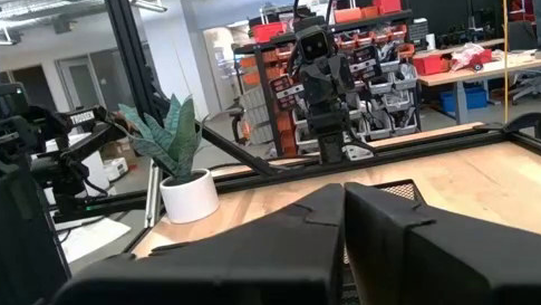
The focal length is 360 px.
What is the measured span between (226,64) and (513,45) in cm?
314.8

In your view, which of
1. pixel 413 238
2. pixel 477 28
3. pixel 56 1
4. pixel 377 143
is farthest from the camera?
pixel 56 1

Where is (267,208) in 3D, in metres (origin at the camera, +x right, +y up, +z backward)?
(-0.004, -0.099, -0.653)

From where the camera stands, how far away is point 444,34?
3830 millimetres

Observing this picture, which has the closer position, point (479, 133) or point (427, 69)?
point (479, 133)

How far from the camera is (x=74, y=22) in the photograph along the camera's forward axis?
14.189 ft

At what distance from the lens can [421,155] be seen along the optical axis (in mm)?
721

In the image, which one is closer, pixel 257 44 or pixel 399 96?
pixel 399 96

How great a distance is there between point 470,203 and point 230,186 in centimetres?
46.6

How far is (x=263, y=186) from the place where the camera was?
30.04 inches

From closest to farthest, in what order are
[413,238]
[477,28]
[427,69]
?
[413,238], [427,69], [477,28]

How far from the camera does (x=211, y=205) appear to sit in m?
0.694

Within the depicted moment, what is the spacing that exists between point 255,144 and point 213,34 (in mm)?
2278

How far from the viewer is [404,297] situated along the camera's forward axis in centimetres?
6.6

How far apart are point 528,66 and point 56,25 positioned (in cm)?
474.2

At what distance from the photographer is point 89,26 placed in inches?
170.12

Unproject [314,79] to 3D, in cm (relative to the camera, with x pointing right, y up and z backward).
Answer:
(6.8, 11.2, -54.7)

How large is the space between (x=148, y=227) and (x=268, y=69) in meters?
1.982

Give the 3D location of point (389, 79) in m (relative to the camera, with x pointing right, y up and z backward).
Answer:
(0.729, 0.443, -2.126)

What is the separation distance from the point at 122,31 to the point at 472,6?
4181mm

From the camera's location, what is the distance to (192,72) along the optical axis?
4592mm

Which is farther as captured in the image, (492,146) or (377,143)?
(377,143)

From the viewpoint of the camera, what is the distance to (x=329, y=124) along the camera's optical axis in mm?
733
